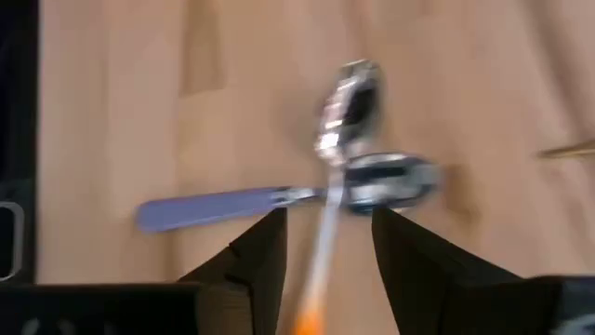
What's the distance to the orange-handled spoon seen at column 337, row 140 from the camera position?

around 16.1 centimetres

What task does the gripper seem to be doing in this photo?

It seems to be reaching down to pick up a spoon.

Does the TCP fall short of the lavender-handled spoon seen at column 218, row 207 after 3 centimetres along its heading?

yes

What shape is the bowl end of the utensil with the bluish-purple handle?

Oval and rounded

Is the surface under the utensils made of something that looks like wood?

Yes, the surface looks like wood.

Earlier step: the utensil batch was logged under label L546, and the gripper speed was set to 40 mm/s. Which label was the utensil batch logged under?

The utensil batch was logged under label L546.

